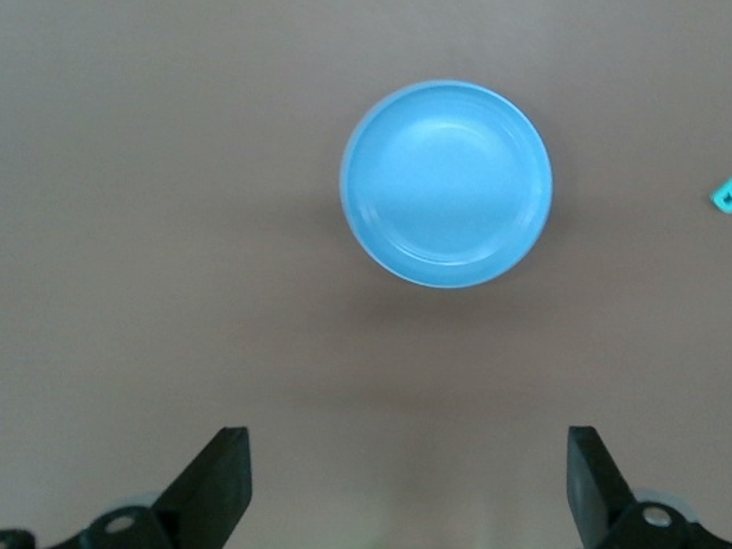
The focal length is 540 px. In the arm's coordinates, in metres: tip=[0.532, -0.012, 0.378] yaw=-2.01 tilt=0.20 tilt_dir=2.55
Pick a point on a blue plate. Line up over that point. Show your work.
Blue plate: pixel (445, 166)
Spot straight below the gripper: (444, 191)
Offset right in the picture ≈ 0.001 m
Offset up in the picture ≈ 0.024 m
Picture right, in the arm's axes = (cos(yaw), sin(yaw)) = (cos(-2.01), sin(-2.01)) = (-0.425, -0.905)
Picture up, in the arm's axes = (-sin(yaw), cos(yaw)) = (0.905, -0.425)
Move = offset right × picture right + offset up × picture up = 0.001 × (-0.425, -0.905) + 0.024 × (0.905, -0.425) = (0.021, -0.011) m
New position = tip + move = (0.532, -0.012) + (0.021, -0.011) = (0.553, -0.023) m
Distance to move = √(0.021² + (-0.011)²) = 0.024 m
Lined up before the move (within 0.02 m)? 0.024 ≥ 0.02, so no
